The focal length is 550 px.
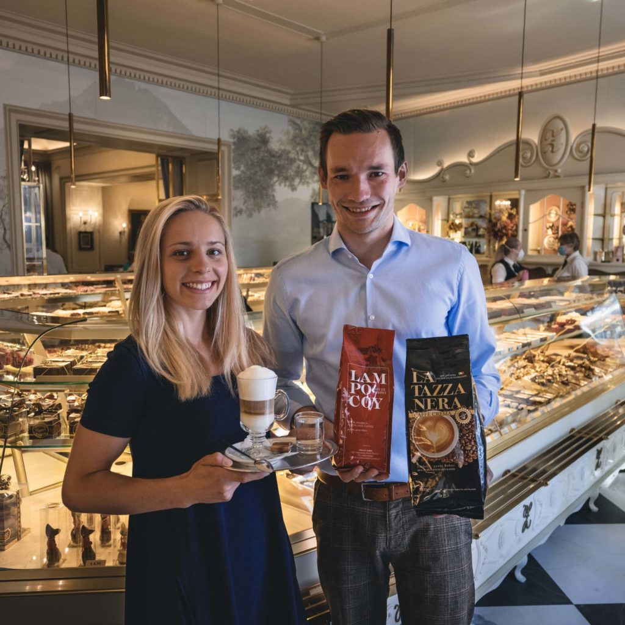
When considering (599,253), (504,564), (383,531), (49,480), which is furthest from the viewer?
(599,253)

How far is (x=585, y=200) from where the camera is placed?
25.6 feet

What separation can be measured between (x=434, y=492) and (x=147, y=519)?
2.20 feet

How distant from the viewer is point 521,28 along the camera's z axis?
6316 mm

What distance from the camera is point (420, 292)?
150cm

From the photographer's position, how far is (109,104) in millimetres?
7383

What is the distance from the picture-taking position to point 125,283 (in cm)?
578

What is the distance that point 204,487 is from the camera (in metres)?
1.09

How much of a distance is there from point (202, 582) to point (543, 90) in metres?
8.77

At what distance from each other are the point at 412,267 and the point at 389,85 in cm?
265

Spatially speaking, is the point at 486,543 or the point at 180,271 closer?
the point at 180,271

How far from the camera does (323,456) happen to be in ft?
4.06

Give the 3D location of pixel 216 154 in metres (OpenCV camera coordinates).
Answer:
(-1.58, -2.60, 9.03)

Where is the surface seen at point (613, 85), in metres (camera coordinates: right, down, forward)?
(4.05, -3.06, 7.39)

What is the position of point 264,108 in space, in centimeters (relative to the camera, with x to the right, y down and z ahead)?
(-82, -349, 936)

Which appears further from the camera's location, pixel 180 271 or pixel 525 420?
pixel 525 420

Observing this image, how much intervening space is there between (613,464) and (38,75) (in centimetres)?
729

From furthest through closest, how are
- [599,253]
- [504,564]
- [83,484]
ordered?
1. [599,253]
2. [504,564]
3. [83,484]

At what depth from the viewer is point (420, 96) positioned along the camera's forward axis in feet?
30.9

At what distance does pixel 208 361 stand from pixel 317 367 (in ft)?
1.14

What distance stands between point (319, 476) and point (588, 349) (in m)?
3.18

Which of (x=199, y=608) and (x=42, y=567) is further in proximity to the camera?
(x=42, y=567)

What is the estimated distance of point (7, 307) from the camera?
3982mm
